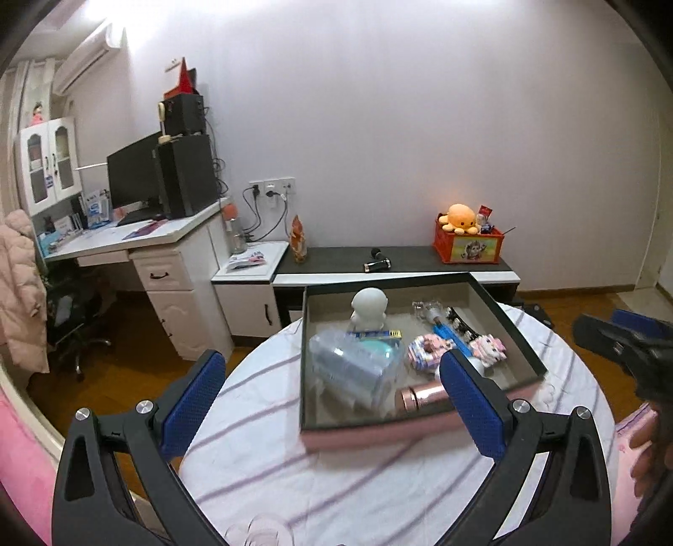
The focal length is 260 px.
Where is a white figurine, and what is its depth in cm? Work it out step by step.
Location: (368, 304)
Opposite edges: (368, 331), (370, 287)
Span in pixels = sqrt((370 - 368)**2 + (331 - 287)**2) = 44 px
Real span ~ 6.0 cm
Depth = focal length * real span / span in pixels = 260 * 6.0 / 44 = 35.5 cm
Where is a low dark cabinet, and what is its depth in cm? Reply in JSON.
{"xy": [400, 261], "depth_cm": 121.3}
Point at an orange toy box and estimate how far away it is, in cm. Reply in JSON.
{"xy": [467, 243], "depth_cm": 110.6}
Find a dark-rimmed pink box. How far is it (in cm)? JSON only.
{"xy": [518, 339], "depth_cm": 26.1}
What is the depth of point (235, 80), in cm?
97.0
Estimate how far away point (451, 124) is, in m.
1.02
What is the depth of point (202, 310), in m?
1.04
